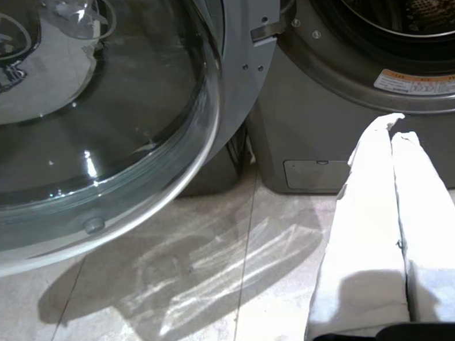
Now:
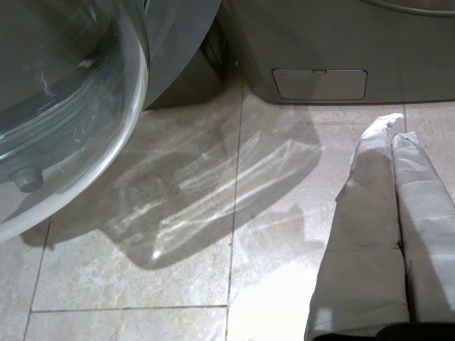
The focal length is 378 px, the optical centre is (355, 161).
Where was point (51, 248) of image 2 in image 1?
[65, 325]
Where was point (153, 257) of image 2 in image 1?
[160, 333]
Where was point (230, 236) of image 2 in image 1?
[236, 312]
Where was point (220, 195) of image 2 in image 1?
[229, 273]
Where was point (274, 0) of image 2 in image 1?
[290, 103]
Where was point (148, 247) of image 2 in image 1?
[157, 323]
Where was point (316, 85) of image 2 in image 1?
[318, 175]
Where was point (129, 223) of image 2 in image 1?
[142, 300]
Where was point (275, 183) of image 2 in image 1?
[280, 262]
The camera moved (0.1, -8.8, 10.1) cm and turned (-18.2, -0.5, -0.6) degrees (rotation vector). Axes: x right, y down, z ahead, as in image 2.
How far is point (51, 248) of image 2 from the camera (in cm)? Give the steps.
Same point in image 1: (65, 325)
Lens distortion: small
Corrected for the turn = (65, 325) rotated by (18.2, 0.5, 0.6) degrees = (91, 193)
Parallax in y = 193 - 248 = -55 px
Pixels from centre = 193 - 161 = 32 px
Depth = (focal length * move down - pixels from centre * move ahead) / parallax = (378 * (-8.8) - 32 * 10.1) / (-55) = (-3326.4 - 323.2) / (-55) = -3649.6 / (-55) = 66.4 cm
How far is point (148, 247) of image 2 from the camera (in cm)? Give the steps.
Same point in image 1: (157, 323)
Lens distortion: small
Corrected for the turn = (157, 323) rotated by (18.2, 0.5, 0.6) degrees = (175, 192)
Parallax in y = 192 - 247 = -55 px
Pixels from centre = 192 - 161 = 31 px
Depth = (focal length * move down - pixels from centre * move ahead) / parallax = (378 * (-8.8) - 31 * 10.1) / (-55) = (-3326.4 - 313.1) / (-55) = -3639.5 / (-55) = 66.2 cm
